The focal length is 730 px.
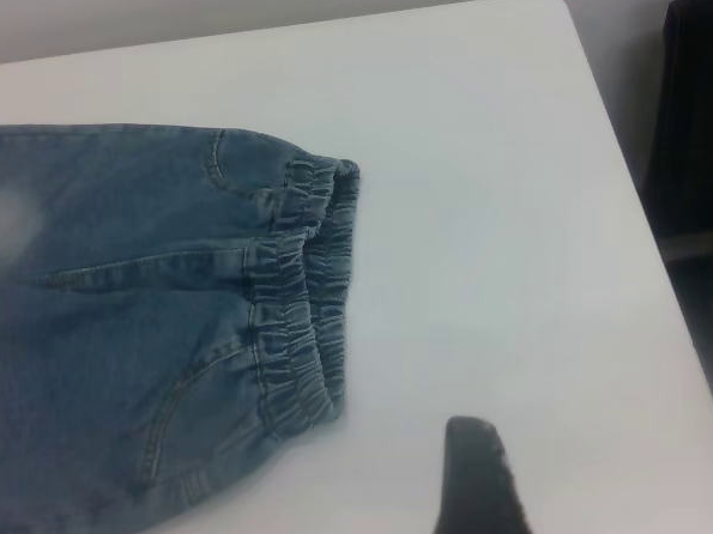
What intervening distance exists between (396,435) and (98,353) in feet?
0.68

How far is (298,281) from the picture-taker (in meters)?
0.50

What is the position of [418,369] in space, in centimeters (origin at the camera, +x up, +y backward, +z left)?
(-6.5, -46.0, -3.9)

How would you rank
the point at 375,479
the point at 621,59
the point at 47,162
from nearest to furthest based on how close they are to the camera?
the point at 375,479 < the point at 47,162 < the point at 621,59

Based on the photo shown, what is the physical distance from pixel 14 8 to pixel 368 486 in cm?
63.1

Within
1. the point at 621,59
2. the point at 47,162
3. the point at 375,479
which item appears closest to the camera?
the point at 375,479

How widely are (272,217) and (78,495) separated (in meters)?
0.23

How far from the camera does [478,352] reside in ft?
1.51

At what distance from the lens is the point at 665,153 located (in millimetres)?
924

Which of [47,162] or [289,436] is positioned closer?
[289,436]

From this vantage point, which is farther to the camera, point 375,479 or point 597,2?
point 597,2

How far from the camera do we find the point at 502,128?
1.922 ft

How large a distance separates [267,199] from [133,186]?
0.384ft

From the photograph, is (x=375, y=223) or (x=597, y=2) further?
(x=597, y=2)

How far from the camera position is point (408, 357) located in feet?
1.53

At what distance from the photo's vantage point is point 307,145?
0.61 m

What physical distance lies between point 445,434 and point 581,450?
77 millimetres

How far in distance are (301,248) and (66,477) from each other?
208mm

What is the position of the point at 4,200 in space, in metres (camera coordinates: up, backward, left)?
(0.054, -0.596, 0.287)

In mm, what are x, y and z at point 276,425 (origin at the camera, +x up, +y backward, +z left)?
(-95, -432, 48)

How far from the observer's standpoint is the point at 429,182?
55.8cm

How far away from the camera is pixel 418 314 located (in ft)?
1.59

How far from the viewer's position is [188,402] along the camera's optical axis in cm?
45.6
